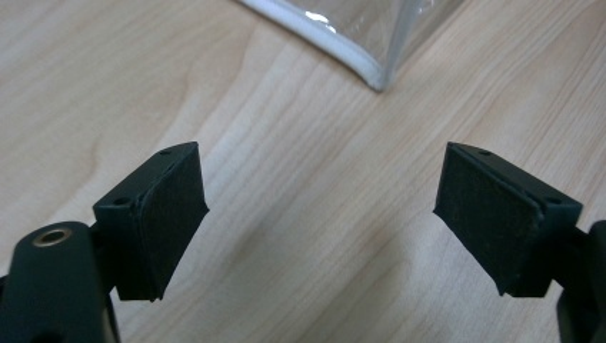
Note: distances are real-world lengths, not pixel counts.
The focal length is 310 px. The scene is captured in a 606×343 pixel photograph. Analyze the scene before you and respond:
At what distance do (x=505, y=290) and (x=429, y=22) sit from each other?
5.82 inches

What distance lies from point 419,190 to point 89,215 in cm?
13.9

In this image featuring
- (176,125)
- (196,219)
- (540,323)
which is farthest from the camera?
(176,125)

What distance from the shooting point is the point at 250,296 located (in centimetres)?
11.6

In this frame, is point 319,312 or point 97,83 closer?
point 319,312

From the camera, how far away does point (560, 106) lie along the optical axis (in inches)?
5.93

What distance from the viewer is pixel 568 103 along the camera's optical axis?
151 millimetres

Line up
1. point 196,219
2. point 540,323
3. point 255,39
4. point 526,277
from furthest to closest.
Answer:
point 255,39
point 540,323
point 196,219
point 526,277

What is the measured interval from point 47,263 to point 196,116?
0.100 m

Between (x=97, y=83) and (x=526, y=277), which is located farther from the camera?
(x=97, y=83)

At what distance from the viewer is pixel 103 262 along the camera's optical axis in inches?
2.46

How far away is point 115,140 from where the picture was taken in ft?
0.458

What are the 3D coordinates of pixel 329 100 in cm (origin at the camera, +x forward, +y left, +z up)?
(15.0, -1.3, 3.4)

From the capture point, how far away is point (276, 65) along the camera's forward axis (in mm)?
157

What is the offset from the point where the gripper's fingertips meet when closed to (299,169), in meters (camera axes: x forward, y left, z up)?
(0.023, 0.012, 0.007)

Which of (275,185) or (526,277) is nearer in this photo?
(526,277)

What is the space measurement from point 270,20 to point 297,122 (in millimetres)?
66

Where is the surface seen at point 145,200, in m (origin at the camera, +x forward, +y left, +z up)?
(0.065, 0.033, -0.006)

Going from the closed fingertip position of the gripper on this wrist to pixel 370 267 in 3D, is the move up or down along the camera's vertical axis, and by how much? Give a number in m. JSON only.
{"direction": "down", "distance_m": 0.031}

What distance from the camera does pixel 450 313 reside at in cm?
11.5

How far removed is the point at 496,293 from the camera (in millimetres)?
117

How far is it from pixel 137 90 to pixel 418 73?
0.139 m

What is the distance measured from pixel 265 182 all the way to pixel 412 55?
102mm

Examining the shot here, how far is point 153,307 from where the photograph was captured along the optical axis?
0.114 meters

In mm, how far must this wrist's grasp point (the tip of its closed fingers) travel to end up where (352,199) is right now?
22

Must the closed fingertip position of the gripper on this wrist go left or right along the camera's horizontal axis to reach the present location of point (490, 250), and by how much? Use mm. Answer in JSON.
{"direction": "right", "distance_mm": 37}

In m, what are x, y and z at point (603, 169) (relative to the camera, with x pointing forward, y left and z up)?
(0.138, -0.135, 0.001)
